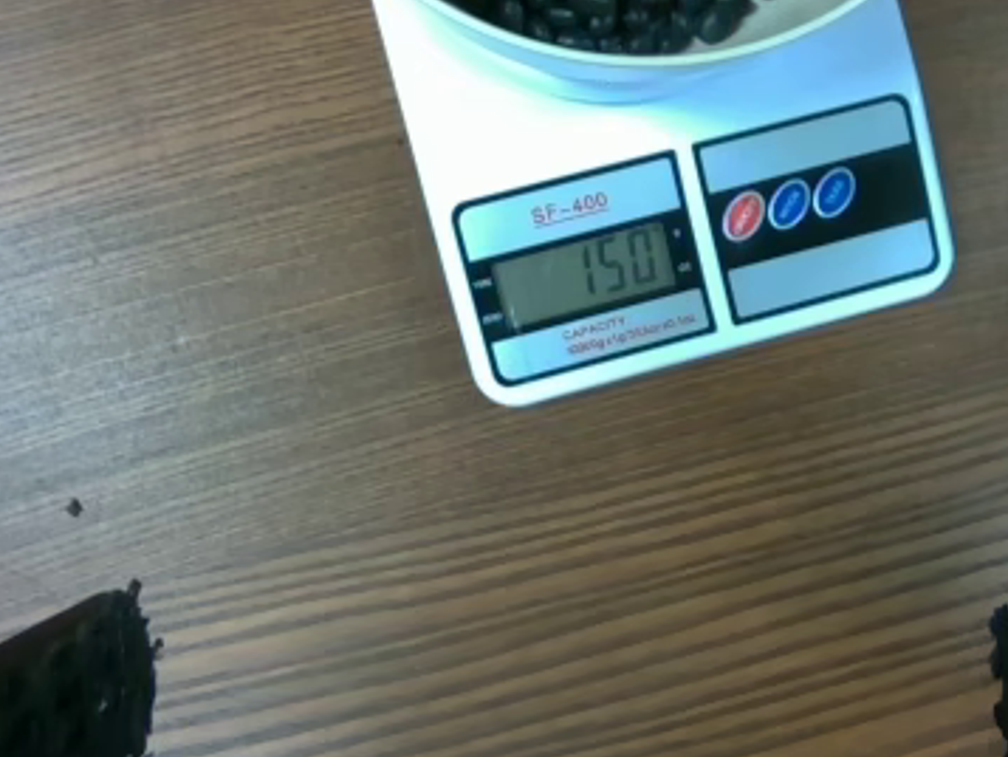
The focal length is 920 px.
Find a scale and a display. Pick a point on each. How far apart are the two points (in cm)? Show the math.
Scale: at (673, 227), depth ≈ 27.2 cm
Display: at (605, 269), depth ≈ 27.1 cm
Difference across the image ≈ 2.4 cm
Depth difference = 27.2 - 27.1 = 0.1 cm
Total distance = sqrt(difference across the image^2 + depth difference^2) = sqrt(2.4^2 + 0.1^2) = 2.4 cm
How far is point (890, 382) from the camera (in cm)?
29.7
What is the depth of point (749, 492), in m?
0.293
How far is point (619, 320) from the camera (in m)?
0.273
